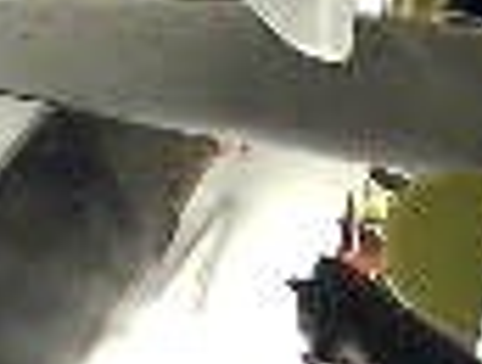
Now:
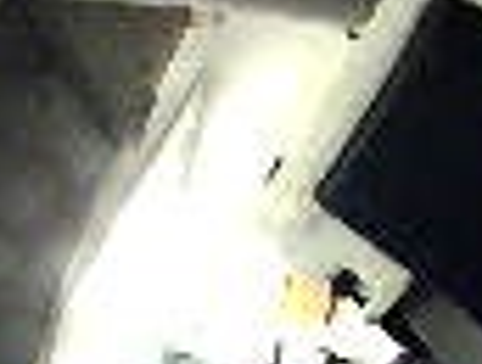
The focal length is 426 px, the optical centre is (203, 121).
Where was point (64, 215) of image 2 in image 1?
[80, 325]
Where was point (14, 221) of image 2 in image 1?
[33, 323]
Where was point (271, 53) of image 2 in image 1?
[291, 189]
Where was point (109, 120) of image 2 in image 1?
[135, 237]
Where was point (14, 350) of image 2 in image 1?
out of view
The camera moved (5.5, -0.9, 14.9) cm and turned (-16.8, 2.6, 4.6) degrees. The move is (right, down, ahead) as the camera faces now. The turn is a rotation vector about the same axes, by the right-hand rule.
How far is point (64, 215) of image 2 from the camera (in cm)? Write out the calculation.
Match in image 1: (80, 325)
Lens distortion: too large to triangulate
Estimated depth ≈ 259.4 cm
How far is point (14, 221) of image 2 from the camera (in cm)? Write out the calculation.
Match in image 1: (33, 323)
Lens distortion: too large to triangulate
Estimated depth ≈ 215.3 cm
